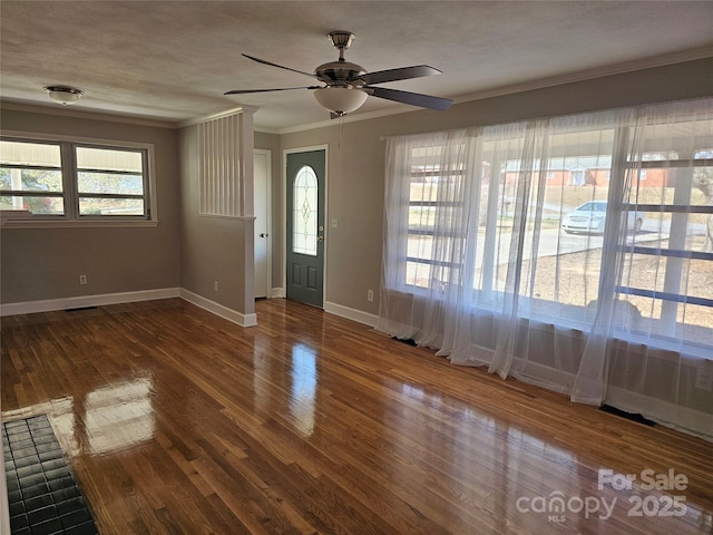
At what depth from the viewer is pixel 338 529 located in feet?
6.80

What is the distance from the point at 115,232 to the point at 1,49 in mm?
3208

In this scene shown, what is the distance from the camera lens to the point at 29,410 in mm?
3135

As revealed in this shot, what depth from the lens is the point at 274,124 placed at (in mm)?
6152

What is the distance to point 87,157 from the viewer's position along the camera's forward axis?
5.83 metres

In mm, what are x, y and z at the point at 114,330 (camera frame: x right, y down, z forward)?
(-2648, 688, 5004)

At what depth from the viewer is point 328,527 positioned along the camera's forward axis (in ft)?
6.84

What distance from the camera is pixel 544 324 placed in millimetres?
3785

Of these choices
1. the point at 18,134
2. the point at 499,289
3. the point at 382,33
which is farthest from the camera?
the point at 18,134

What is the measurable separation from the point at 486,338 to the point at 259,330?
2.48m

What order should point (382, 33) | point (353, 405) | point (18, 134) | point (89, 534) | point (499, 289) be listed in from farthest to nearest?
point (18, 134)
point (499, 289)
point (353, 405)
point (382, 33)
point (89, 534)

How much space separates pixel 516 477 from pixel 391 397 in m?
1.17

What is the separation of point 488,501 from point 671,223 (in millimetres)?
2192

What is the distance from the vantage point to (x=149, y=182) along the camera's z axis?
20.8 ft

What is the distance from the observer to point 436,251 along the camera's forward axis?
4516 millimetres

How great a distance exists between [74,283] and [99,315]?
68cm

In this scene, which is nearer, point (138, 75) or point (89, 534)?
point (89, 534)

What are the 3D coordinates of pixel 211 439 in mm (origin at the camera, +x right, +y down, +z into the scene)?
(-894, 1059, 2816)

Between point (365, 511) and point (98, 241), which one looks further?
point (98, 241)

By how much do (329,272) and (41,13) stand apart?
406cm

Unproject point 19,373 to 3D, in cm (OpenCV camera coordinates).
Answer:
(-274, 87, 373)

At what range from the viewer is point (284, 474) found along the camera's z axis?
248cm

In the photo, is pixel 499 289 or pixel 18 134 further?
pixel 18 134
